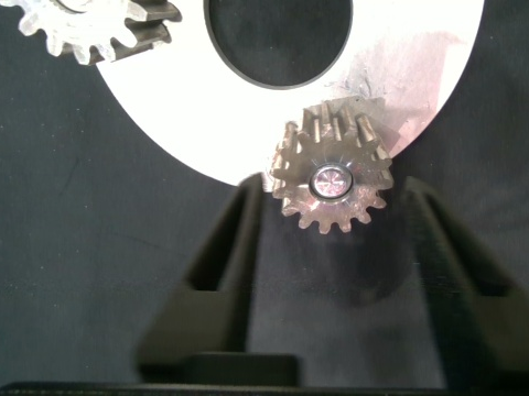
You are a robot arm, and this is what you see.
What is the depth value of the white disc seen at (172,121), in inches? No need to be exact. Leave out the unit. 6
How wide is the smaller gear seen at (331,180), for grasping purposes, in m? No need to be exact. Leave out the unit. 0.04
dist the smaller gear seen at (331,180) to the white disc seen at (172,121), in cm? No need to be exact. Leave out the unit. 7
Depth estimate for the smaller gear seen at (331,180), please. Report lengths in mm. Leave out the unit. 111
